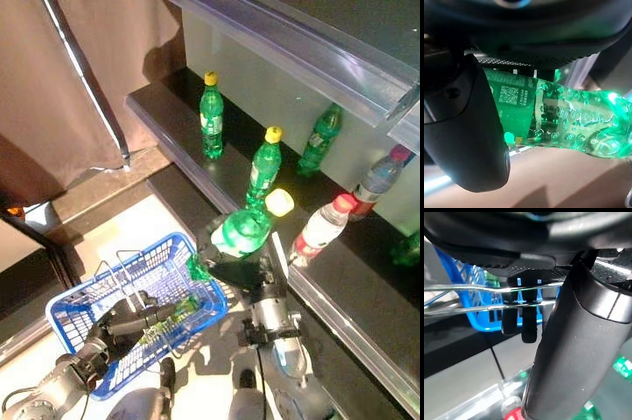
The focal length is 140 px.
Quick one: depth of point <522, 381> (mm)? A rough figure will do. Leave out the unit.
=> 451
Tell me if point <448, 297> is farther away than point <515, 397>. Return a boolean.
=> true
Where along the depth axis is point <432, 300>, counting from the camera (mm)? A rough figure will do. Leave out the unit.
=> 698
